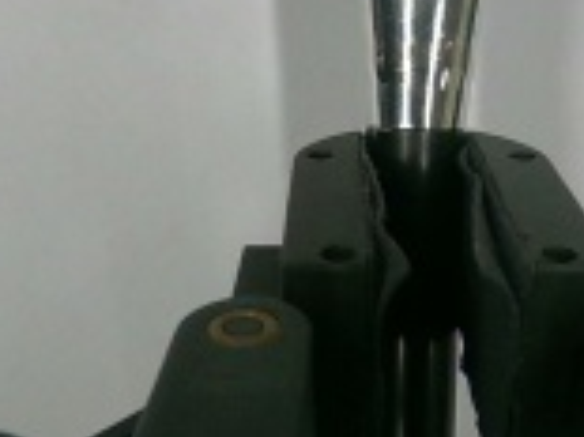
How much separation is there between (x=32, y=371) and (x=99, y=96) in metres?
0.050

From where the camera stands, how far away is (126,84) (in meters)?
0.143

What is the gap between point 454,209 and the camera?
0.098 meters

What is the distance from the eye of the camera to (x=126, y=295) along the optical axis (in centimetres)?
14.5

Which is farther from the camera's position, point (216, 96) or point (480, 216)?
point (216, 96)

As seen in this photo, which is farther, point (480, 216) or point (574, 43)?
point (574, 43)

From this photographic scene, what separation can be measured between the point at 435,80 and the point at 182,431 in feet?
0.164

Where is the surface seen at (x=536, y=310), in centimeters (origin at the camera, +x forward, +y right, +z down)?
(7.6, 2.3, 0.9)

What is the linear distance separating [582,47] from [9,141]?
0.324 ft

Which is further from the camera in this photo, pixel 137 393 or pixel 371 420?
pixel 137 393

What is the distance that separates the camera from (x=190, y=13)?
141 millimetres

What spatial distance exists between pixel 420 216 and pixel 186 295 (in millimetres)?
58

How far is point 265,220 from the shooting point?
0.141 meters

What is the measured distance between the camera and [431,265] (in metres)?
0.098

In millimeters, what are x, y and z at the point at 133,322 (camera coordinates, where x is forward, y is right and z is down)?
(145, -27, 18)

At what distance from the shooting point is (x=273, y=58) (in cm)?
14.0

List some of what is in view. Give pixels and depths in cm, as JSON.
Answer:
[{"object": "brush", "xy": [408, 408], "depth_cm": 9.5}]

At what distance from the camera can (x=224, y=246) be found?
0.142 meters
